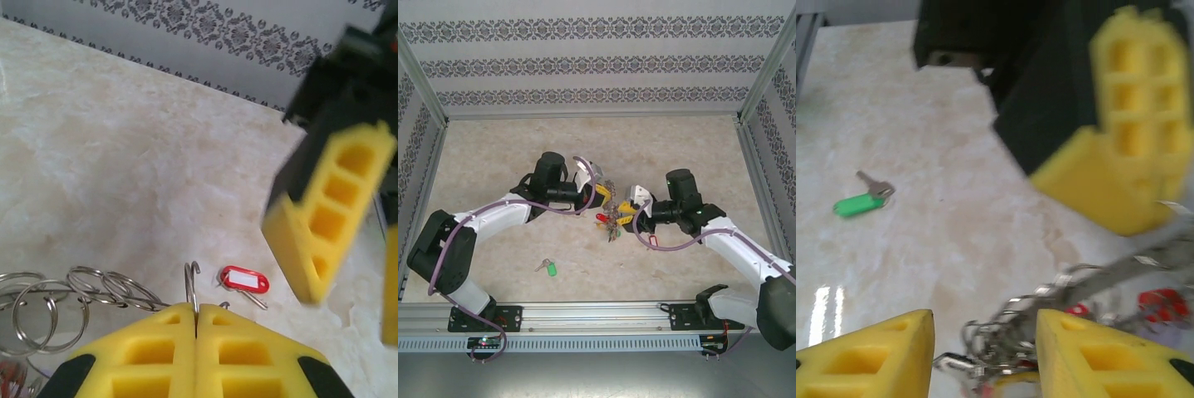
- the green-tagged key at (860, 203) lateral offset from jaws (inches; use signs: + is right): -4.8
- TCP advance needed to reach the green-tagged key at (860, 203) (inches): 8.7
